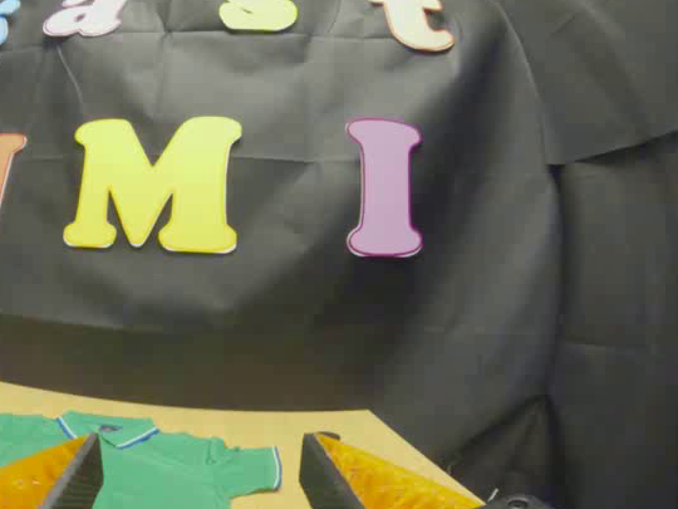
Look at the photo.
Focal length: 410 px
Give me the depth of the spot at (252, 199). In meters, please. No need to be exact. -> 0.77m
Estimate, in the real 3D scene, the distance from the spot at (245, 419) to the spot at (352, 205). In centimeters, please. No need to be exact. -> 52cm
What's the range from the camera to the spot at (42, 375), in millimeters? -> 626mm
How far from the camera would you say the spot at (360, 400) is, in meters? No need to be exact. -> 0.83m
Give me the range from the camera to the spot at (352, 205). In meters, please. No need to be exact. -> 0.79m
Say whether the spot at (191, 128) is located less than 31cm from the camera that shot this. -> no
